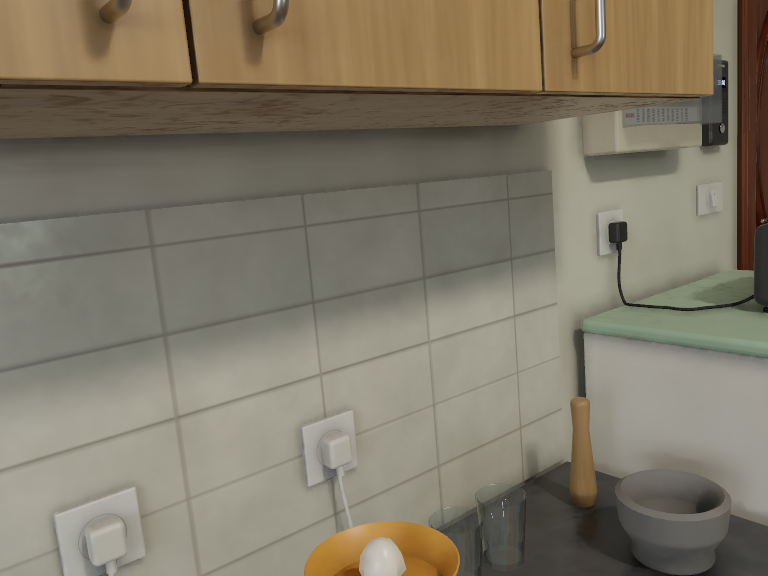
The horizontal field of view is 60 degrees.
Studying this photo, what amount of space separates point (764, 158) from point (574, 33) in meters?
1.558

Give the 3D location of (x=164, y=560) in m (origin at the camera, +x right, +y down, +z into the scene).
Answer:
(-0.253, 0.314, 0.766)

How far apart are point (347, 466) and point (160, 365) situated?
30.7cm

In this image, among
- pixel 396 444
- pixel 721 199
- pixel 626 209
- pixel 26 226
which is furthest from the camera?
pixel 721 199

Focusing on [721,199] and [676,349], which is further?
[721,199]

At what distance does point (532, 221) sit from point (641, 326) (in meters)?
0.259

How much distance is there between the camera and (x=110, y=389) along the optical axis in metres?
0.713

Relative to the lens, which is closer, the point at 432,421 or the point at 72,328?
the point at 72,328

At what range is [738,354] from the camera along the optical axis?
1.024m

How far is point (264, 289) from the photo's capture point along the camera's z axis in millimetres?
823

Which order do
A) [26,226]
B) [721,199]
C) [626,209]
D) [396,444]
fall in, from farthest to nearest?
1. [721,199]
2. [626,209]
3. [396,444]
4. [26,226]

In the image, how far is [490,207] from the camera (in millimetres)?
1075

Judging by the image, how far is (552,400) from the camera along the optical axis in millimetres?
1220

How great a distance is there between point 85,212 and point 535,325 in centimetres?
76.6

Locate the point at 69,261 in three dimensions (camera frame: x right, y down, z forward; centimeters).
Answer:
(-32.1, -2.7, 67.8)

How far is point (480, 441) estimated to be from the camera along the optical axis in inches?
43.35

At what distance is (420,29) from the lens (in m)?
0.542

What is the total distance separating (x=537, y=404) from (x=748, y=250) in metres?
0.848

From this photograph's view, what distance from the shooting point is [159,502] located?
757mm

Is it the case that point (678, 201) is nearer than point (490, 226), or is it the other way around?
point (490, 226)

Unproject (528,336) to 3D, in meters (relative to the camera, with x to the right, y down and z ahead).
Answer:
(0.253, 0.085, 1.161)

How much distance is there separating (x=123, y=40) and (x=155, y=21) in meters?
0.025

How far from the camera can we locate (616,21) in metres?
0.717
